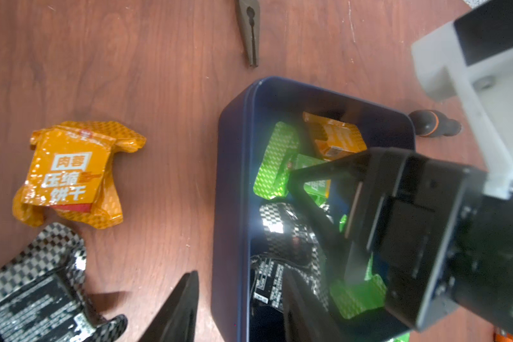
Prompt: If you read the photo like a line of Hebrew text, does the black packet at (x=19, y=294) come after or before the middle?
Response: After.

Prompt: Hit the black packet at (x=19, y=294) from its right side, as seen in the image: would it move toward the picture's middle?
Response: No.

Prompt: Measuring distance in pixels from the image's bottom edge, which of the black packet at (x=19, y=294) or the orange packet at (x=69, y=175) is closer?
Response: The black packet.

